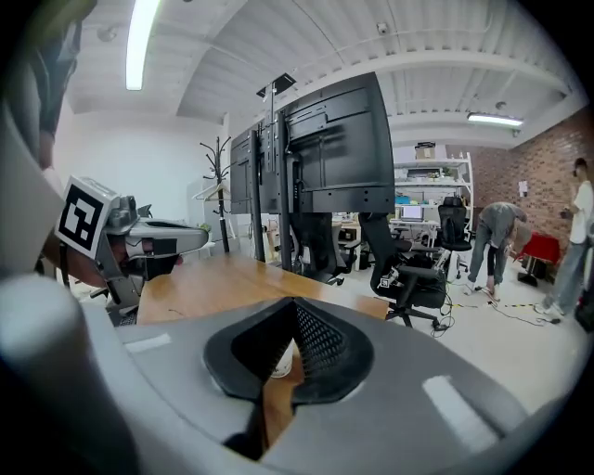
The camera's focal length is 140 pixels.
1. How far back from the lens is the stand at (283, 176)?
Around 58.6 cm.
2. The point at (187, 196) and the point at (276, 122): which one is nearer to the camera?
The nearer one is the point at (276, 122).
3. Calculate the distance from the point at (413, 295) to the point at (229, 231).
Best guess: 208.7 cm.
